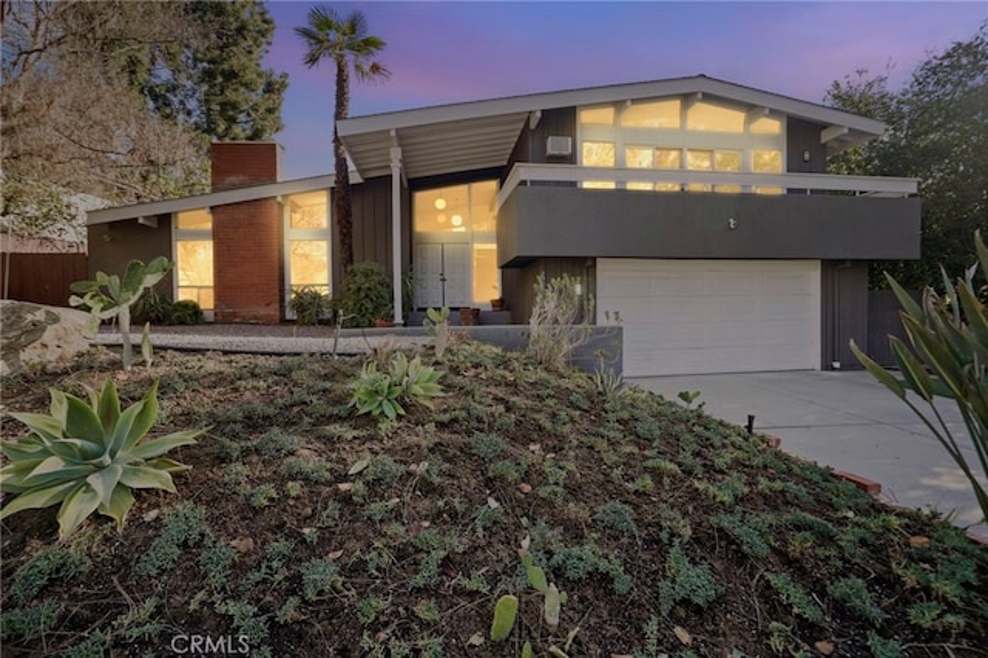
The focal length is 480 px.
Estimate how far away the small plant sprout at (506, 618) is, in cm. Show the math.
Edges: (507, 594), (499, 641)
Real size ~ 15.2 cm
Apparent size = sqrt((507 - 499)**2 + (641 - 594)**2) = 48 px
Depth = focal length * real size / apparent size = 480 * 15.2 / 48 = 152.0 cm
